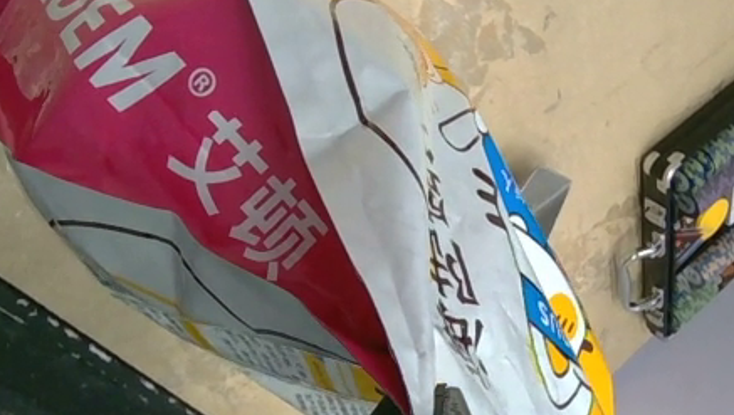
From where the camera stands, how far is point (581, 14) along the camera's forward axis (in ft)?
1.66

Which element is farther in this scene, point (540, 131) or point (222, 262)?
point (540, 131)

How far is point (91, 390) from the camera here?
0.43 m

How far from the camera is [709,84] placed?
0.65 metres

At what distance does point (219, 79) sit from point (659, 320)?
727 mm

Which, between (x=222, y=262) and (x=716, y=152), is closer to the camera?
(x=222, y=262)

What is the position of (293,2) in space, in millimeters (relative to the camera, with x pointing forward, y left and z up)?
(185, 17, 49)

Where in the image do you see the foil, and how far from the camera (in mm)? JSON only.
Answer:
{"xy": [249, 192], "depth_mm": 175}

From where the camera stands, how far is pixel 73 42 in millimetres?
213

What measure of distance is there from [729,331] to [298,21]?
85.3 centimetres

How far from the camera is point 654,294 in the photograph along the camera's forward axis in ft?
2.48

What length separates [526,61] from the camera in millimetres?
500

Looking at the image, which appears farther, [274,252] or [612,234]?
[612,234]

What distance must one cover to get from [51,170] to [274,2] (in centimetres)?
7.3

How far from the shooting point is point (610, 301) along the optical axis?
76.7 cm

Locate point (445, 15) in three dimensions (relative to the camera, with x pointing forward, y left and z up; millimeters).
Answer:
(442, -49, 114)

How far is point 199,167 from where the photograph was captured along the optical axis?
18.2cm

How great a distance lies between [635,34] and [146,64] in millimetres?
452
